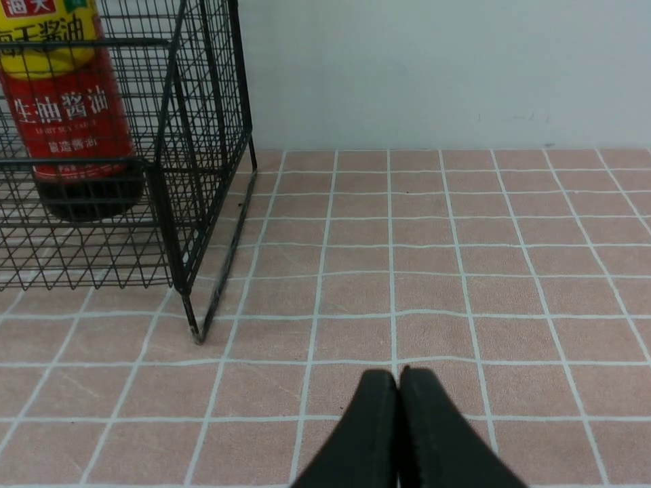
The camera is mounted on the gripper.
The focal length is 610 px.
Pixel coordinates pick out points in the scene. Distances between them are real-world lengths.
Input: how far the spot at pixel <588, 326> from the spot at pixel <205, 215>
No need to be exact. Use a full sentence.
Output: The 3D distance between the spot at pixel <588, 326> and the spot at pixel <205, 215> comes to 256 mm.
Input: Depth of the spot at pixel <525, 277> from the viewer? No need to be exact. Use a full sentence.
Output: The depth at the spot at pixel <525, 277> is 421 mm.
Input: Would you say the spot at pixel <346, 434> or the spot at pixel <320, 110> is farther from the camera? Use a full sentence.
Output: Looking at the spot at pixel <346, 434> and the spot at pixel <320, 110>, the one further back is the spot at pixel <320, 110>.
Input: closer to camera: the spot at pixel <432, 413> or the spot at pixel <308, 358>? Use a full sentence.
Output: Measured from the camera, the closer of the spot at pixel <432, 413> and the spot at pixel <308, 358> is the spot at pixel <432, 413>.
